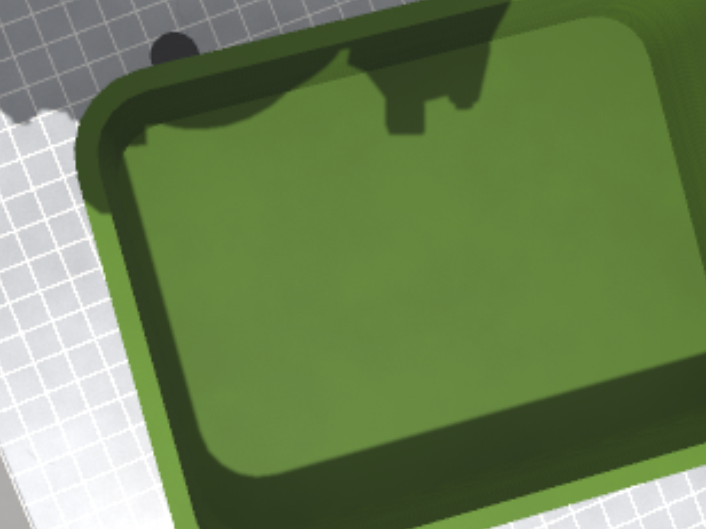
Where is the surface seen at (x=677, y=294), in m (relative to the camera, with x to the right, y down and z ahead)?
(0.131, 0.012, 0.455)

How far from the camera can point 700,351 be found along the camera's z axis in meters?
0.455

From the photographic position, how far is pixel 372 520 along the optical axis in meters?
0.406

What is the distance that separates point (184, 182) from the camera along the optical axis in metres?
0.437

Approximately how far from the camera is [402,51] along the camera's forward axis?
0.424 meters

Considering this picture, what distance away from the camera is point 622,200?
17.89 inches

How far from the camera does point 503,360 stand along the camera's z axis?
446 millimetres

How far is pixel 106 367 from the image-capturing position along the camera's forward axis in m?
0.434

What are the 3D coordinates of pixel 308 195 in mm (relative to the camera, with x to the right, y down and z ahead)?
(-17, -27, 442)

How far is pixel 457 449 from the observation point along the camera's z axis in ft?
1.453
